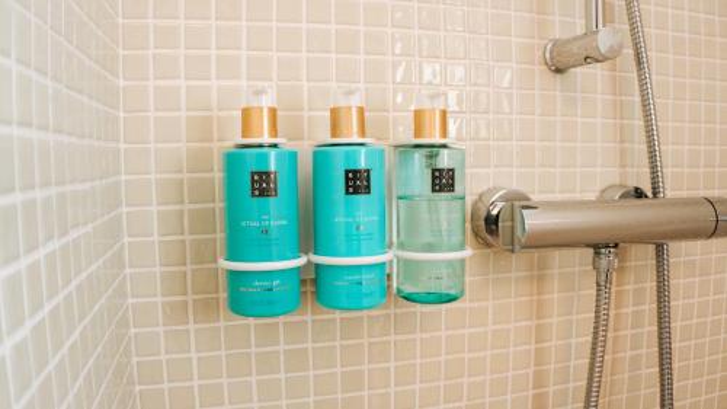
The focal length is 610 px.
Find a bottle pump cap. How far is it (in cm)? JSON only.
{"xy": [259, 114], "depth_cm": 52.0}
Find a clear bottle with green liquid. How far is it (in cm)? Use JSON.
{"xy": [431, 210], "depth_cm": 57.5}
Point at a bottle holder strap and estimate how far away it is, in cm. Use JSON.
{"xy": [262, 264], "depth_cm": 51.3}
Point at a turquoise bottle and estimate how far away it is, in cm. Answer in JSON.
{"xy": [262, 217], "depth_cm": 51.6}
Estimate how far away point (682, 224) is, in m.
0.613
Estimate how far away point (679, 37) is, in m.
0.733
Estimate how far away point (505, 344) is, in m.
0.669
